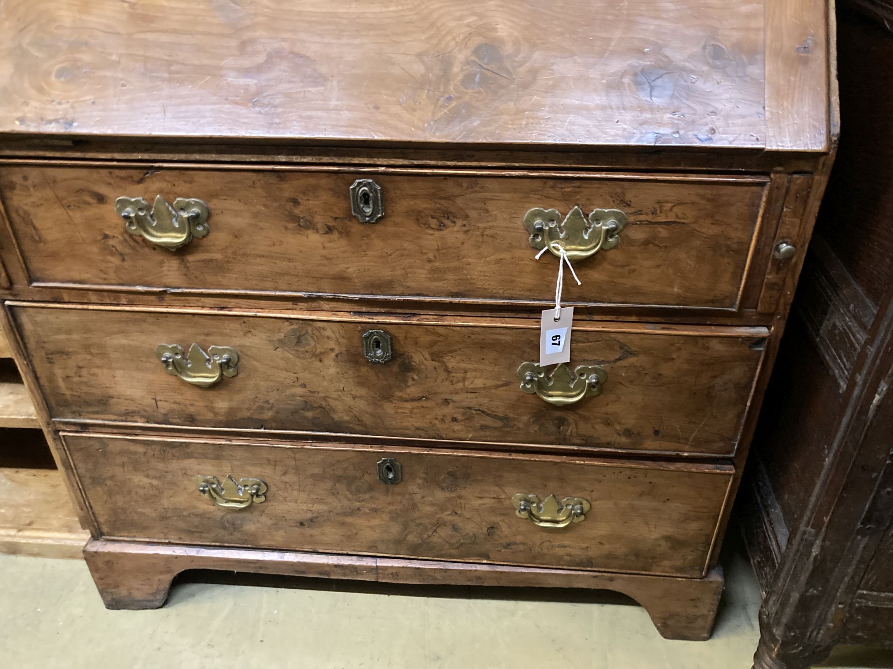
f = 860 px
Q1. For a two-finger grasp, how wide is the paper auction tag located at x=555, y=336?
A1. Close to 0.031 meters.

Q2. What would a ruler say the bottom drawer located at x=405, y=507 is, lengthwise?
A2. Estimated 0.758 meters.

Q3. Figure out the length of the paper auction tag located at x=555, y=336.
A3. Somewhere around 0.059 meters.

